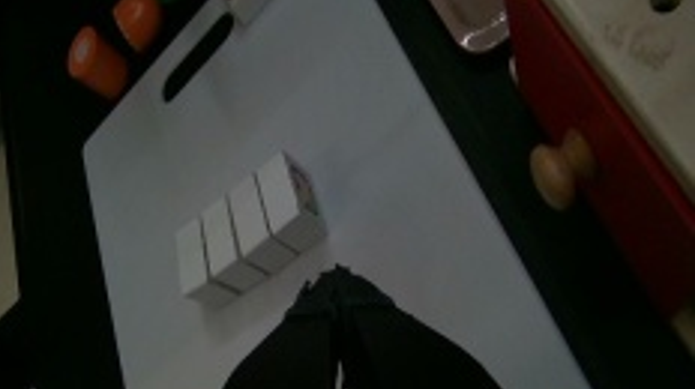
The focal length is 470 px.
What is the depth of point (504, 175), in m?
0.26
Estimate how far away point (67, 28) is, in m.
0.52
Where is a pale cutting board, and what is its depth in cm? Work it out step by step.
Pixel: (322, 79)
Edge pixels: (121, 361), (465, 171)
Size in the image = sqrt((465 - 121)^2 + (361 - 171)^2) = 393 px
True size ≈ 27.9 cm
Depth = focal length * true size / size in the image = 470 * 27.9 / 393 = 33.4 cm
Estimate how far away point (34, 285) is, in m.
0.45
